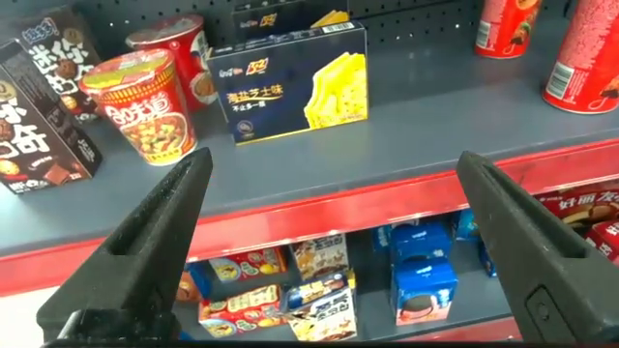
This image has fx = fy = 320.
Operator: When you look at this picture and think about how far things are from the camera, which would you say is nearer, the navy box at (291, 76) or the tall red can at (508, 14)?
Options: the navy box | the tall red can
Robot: the navy box
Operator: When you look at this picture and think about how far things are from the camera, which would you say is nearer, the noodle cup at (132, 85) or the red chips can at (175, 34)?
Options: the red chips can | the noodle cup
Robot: the noodle cup
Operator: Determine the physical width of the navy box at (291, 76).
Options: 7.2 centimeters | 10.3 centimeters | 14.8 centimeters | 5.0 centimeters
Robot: 10.3 centimeters
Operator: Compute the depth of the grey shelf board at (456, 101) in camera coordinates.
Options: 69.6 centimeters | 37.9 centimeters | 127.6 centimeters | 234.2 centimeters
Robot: 37.9 centimeters
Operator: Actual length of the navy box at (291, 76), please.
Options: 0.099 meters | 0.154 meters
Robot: 0.154 meters
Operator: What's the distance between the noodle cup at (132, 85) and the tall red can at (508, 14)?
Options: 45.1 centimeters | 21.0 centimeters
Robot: 45.1 centimeters
